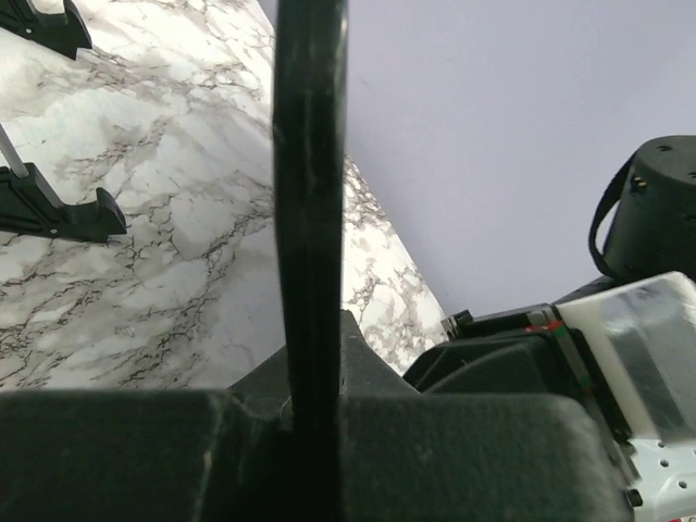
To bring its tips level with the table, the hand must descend fourteen centimetres.
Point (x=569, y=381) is nineteen centimetres above the table.
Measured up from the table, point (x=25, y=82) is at zero centimetres.
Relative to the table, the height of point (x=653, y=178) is twenty-six centimetres.
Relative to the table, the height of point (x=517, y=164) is twenty centimetres.
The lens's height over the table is twenty-two centimetres.
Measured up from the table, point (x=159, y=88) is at zero centimetres.
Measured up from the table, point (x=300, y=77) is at twenty centimetres.
